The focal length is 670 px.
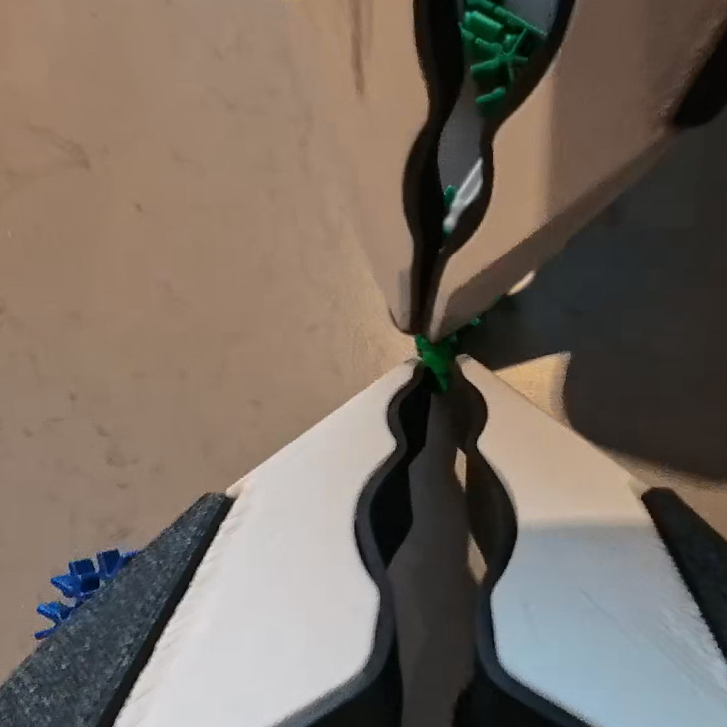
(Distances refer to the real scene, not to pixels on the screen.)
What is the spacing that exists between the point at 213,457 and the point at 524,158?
10.8 centimetres

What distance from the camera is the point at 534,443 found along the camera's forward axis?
0.335 feet

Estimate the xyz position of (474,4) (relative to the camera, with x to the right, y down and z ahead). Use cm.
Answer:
(2.7, -7.9, 16.0)

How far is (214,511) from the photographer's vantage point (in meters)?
0.094

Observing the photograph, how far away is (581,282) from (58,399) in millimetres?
136

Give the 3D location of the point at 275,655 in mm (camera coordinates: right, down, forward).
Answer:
(-9, 32, 71)

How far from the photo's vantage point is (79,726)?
66 mm

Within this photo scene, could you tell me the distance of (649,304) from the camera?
14.7 cm

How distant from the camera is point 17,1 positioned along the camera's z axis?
207mm

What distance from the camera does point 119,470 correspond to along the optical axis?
179 millimetres

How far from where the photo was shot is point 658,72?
87mm

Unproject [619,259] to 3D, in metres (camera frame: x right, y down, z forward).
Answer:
(0.059, -0.022, 0.150)

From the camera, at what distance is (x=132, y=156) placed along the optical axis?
0.190 m

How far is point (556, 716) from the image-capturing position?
0.199 ft
